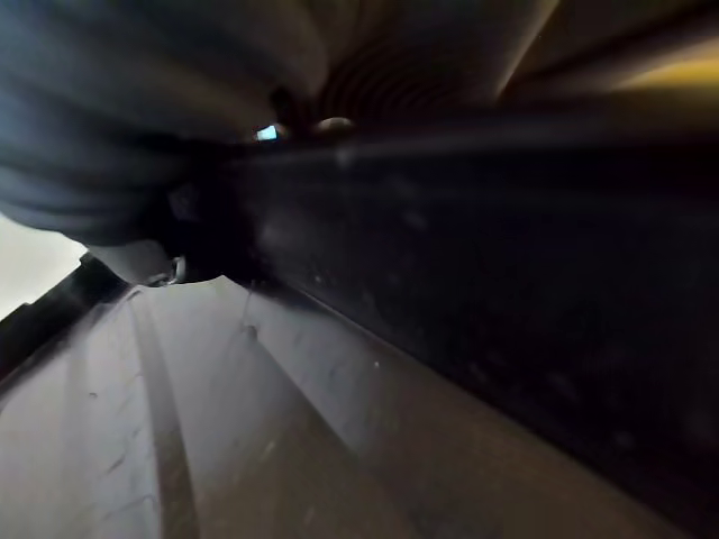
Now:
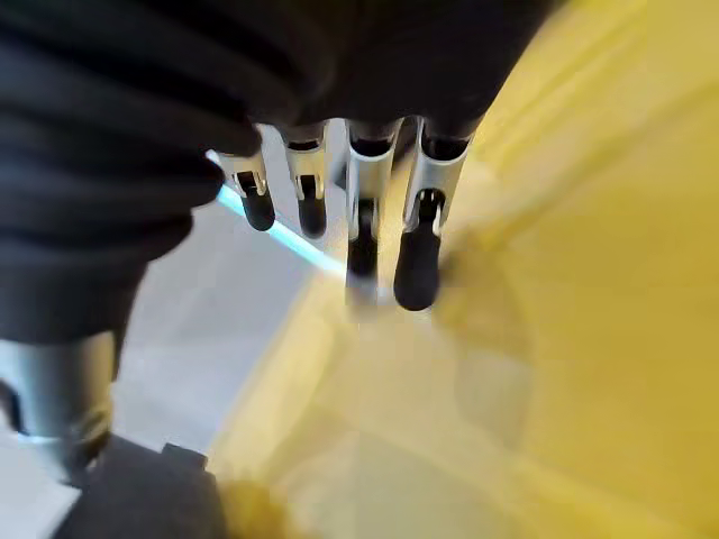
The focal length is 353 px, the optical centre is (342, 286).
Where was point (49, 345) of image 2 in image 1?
on the gripper
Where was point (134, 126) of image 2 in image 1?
on the gripper
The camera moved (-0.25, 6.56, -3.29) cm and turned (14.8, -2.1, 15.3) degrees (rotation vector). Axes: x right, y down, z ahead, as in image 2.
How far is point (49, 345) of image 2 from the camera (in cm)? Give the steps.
Match in image 1: it moves with the camera, so can't triangulate
Depth ~ 6.7 cm
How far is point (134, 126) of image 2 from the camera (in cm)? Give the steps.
Match in image 1: it moves with the camera, so can't triangulate
Depth ~ 4.8 cm
